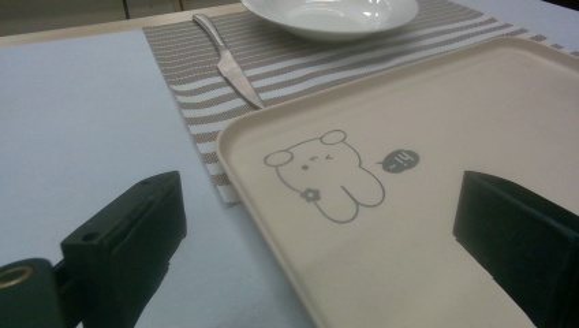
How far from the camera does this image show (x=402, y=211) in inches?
7.15

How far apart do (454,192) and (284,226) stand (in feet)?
0.38

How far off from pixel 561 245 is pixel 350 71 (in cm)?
26.1

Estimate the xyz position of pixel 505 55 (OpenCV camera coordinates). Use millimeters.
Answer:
(243, -122, 330)

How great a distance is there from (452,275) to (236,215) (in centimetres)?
12.3

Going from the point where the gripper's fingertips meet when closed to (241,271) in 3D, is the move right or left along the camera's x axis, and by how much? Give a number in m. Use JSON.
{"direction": "left", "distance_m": 0.035}

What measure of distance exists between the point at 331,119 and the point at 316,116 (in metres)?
0.01

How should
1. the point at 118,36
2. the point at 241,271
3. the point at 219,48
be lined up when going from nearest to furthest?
the point at 241,271, the point at 219,48, the point at 118,36

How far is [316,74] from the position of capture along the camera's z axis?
0.954 ft

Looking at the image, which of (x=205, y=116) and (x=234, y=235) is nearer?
(x=234, y=235)

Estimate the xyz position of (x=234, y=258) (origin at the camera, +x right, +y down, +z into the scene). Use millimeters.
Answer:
(-30, 51, 159)

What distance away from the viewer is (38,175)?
0.634 ft

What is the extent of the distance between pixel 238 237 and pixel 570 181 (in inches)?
9.04

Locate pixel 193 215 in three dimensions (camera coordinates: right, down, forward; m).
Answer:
(-0.057, 0.030, 0.176)

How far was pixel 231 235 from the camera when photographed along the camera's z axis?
0.553ft

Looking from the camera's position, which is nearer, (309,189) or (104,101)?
(309,189)

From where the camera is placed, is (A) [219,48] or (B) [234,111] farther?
(A) [219,48]

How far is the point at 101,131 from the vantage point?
0.22 m

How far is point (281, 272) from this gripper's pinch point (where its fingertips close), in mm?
66

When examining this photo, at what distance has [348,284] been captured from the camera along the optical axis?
0.15m

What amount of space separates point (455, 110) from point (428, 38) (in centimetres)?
14.5

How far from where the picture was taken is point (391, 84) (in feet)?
0.91

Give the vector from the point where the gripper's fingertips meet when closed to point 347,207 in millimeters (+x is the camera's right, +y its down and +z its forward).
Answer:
(26, 19, 69)

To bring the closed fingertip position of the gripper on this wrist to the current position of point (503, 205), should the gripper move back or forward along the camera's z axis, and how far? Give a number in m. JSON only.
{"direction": "back", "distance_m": 0.041}

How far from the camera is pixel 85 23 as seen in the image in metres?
1.15

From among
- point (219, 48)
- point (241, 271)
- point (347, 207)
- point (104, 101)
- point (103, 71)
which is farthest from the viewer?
point (219, 48)

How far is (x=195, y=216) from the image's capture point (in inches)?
6.93
